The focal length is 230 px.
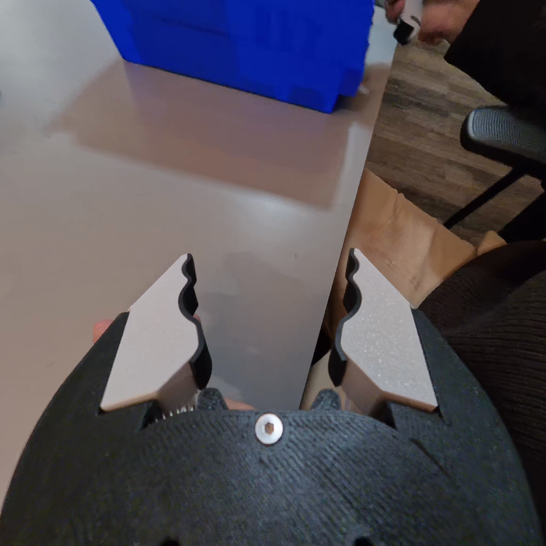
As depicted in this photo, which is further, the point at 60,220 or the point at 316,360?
the point at 316,360

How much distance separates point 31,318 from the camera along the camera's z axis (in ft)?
0.52

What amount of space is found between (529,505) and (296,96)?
13.43 inches

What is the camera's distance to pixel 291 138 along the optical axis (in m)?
0.26

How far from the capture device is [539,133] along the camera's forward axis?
251 millimetres

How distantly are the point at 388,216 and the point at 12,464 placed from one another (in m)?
0.39

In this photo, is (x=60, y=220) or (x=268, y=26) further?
(x=268, y=26)

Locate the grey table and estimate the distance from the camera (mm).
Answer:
(148, 206), 203 mm

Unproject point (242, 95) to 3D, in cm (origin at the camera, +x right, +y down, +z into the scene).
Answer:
(-3.7, -21.7, 28.0)

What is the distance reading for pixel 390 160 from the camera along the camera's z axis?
1.34 metres

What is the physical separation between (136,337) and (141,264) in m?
0.12

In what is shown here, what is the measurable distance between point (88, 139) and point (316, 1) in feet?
0.79

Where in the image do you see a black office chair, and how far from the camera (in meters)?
(508,142), 0.246 meters

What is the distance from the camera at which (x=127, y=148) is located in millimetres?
227

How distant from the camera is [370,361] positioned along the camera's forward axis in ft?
0.23

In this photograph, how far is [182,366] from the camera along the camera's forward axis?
0.07 meters

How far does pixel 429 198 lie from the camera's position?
1.25 m

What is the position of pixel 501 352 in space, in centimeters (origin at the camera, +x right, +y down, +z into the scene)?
(18.0, 6.3, 18.1)

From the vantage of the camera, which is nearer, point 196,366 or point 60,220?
point 196,366
